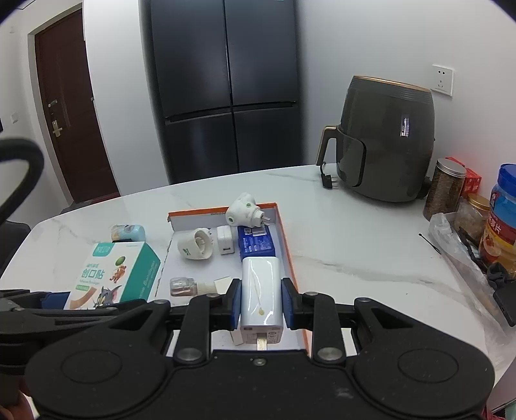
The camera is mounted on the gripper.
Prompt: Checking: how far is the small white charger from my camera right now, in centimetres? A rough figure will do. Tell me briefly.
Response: Its depth is about 43cm.

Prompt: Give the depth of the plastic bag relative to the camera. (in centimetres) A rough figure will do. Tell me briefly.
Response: The camera is 34cm from the plastic bag.

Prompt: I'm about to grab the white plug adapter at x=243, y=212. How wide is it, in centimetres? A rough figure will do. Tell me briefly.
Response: That'd be about 6cm.

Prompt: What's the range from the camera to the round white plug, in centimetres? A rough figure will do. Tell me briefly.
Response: Approximately 40cm.

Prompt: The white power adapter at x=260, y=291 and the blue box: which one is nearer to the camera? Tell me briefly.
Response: That's the white power adapter.

